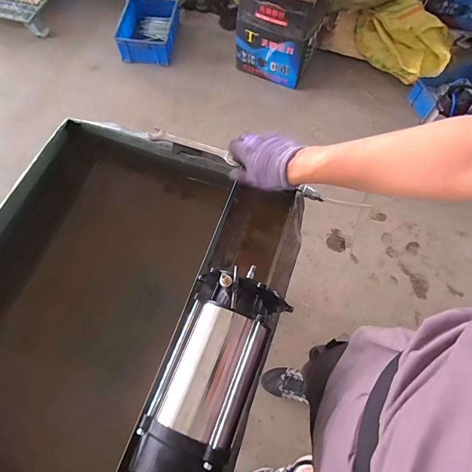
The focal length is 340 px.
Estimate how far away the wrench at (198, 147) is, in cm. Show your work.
Edge pixels: (147, 133), (236, 162)
Physical size parallel to the image plane ≈ 20.4 cm
Apparent size = √((236 - 147)² + (162 - 133)²) = 94 px
Depth = focal length · physical size / apparent size = 340 · 20.4 / 94 = 73.8 cm
